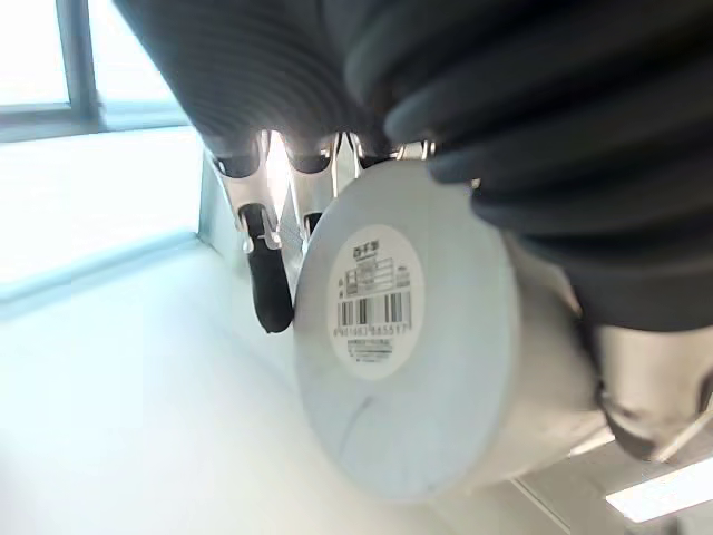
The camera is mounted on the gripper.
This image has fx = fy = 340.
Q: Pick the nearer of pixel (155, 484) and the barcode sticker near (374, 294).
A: The barcode sticker near (374, 294)
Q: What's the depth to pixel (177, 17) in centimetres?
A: 6.2 centimeters
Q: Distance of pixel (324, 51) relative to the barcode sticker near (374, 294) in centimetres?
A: 6.1 centimeters
